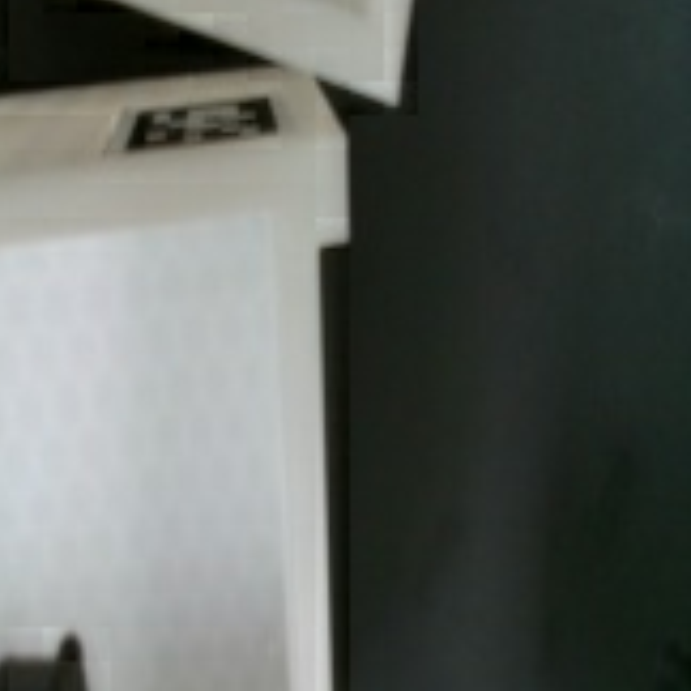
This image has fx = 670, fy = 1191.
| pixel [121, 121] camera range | 0.100m |
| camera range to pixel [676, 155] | 0.140m |
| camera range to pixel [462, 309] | 0.138m |
